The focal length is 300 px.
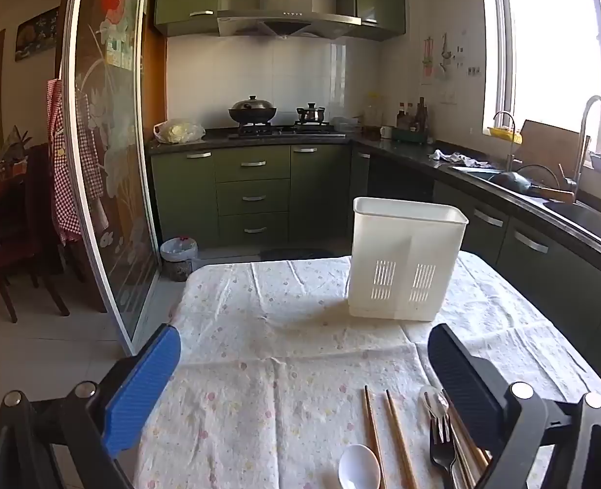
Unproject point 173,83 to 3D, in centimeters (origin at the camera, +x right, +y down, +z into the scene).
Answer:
(-97.4, -122.5, 190.6)

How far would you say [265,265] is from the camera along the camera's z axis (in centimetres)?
55.1

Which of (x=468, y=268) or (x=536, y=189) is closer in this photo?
(x=468, y=268)

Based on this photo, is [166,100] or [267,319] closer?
[267,319]

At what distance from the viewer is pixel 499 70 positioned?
121.4cm

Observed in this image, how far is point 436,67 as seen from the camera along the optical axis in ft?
5.252

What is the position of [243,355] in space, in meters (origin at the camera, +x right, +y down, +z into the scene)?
(-0.070, 0.136, 0.349)

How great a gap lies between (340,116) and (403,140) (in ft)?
2.175

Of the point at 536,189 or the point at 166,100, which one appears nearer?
the point at 536,189

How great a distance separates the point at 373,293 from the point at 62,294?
6.719 feet

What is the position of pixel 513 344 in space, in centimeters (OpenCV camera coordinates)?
(30.7, 14.5, 33.6)

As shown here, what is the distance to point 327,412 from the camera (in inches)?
10.84

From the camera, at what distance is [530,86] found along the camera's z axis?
3.584ft

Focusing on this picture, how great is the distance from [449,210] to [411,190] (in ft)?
3.118

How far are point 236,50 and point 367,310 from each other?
88.19 inches

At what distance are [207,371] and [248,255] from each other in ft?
5.767

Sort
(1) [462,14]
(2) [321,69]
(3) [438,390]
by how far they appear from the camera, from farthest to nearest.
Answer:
1. (2) [321,69]
2. (1) [462,14]
3. (3) [438,390]

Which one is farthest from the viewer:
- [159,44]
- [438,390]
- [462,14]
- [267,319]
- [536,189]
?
[159,44]

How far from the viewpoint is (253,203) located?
191.3 cm

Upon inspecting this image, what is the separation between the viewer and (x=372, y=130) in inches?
89.05

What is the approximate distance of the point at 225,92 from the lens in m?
2.032

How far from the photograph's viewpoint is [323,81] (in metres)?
2.152

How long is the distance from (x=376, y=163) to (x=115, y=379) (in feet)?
5.360
